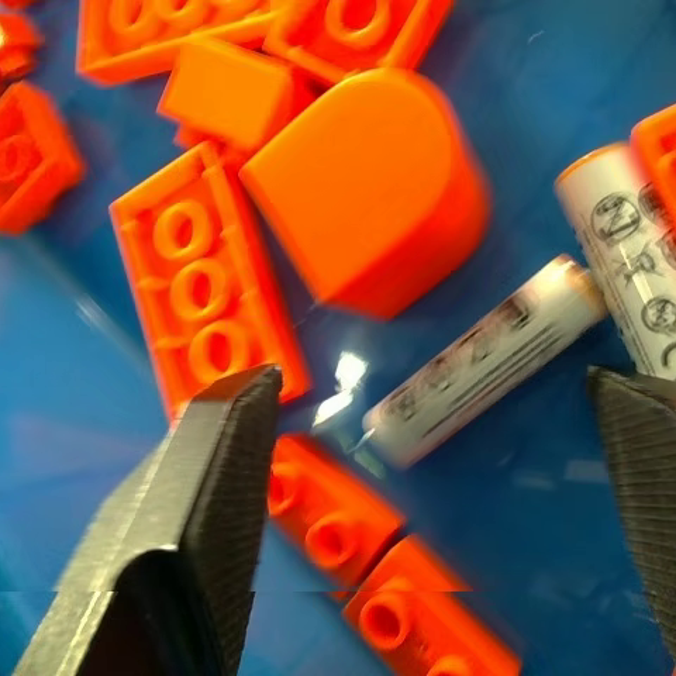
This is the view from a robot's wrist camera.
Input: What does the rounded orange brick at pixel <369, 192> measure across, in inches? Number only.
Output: 1.4
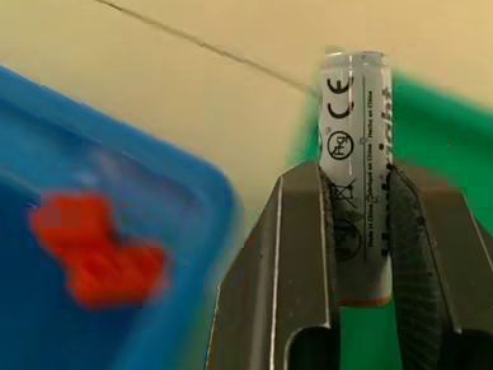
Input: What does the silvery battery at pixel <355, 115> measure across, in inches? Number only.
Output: 0.4
